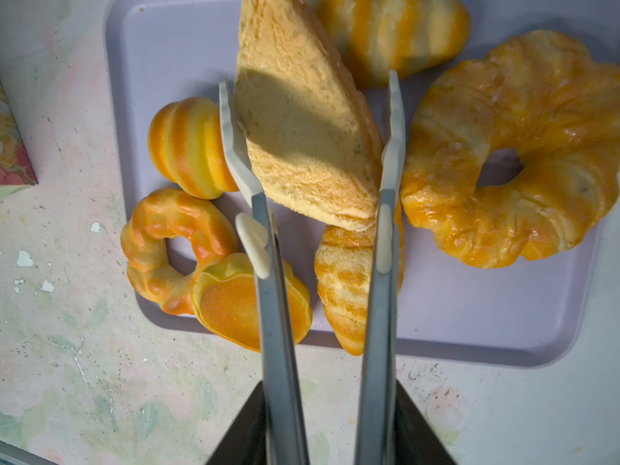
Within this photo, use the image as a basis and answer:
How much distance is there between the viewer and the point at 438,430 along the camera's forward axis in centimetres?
23.4

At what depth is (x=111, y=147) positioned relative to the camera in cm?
25.6

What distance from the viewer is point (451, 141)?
0.531 feet

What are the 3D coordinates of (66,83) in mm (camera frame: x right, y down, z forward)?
(-217, -125, 254)

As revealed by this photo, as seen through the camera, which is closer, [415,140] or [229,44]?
[415,140]

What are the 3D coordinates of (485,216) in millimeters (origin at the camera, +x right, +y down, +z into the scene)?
(114, -10, 165)

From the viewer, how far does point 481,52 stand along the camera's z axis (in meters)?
0.18

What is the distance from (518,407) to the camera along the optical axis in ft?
0.71

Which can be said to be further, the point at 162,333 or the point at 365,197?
the point at 162,333

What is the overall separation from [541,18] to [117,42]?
12.58 inches

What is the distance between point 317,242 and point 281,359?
15.5 cm

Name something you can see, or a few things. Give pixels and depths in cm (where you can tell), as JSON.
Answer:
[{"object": "tan triangular slice", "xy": [309, 136], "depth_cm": 14.4}, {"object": "croissant", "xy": [347, 281], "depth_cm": 18.0}, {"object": "big ring pastry", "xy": [529, 154]}, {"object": "ring doughnut", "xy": [171, 241]}, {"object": "striped bun", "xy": [183, 144], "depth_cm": 19.2}, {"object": "lavender tray", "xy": [489, 314], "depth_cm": 20.8}]

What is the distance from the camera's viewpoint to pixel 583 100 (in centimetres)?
14.6

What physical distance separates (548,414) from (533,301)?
0.338 ft

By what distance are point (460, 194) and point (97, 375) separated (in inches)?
15.88

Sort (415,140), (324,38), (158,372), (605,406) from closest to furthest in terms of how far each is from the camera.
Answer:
(324,38) < (415,140) < (605,406) < (158,372)

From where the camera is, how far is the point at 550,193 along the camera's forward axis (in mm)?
155

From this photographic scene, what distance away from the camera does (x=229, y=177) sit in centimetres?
20.4
